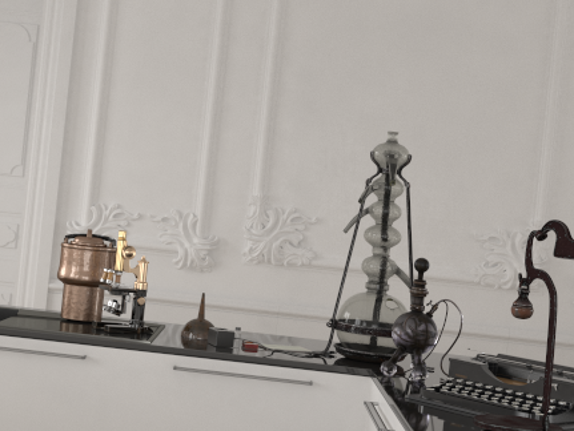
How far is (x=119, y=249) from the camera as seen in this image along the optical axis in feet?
11.2

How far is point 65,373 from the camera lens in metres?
3.16

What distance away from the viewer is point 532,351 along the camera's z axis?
20.0ft

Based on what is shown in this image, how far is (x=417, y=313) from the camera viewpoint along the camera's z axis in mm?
3105

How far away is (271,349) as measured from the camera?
3299 mm

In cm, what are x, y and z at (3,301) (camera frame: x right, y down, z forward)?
(-162, 49, 663)

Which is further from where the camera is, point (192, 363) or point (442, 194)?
point (442, 194)

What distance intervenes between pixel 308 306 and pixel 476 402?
11.6ft

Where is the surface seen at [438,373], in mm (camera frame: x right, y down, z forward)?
(409, 429, 3267)

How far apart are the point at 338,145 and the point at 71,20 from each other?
1.53 metres

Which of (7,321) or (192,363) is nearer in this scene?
(192,363)

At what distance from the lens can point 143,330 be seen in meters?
3.43

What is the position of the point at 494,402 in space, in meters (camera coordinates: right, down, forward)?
(0.44, 0.40, 2.58)

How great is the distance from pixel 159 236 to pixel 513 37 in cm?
207

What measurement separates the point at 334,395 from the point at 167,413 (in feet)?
1.48

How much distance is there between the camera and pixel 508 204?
613 cm

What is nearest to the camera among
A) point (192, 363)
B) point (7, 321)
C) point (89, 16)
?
point (192, 363)

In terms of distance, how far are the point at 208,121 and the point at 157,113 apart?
10.6 inches

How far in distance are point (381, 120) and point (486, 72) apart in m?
0.58

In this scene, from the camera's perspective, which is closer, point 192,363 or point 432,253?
point 192,363

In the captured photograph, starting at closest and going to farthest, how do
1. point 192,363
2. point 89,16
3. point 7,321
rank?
point 192,363 < point 7,321 < point 89,16

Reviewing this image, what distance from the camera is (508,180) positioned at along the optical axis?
6.12 meters

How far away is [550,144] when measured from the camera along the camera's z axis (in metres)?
6.09
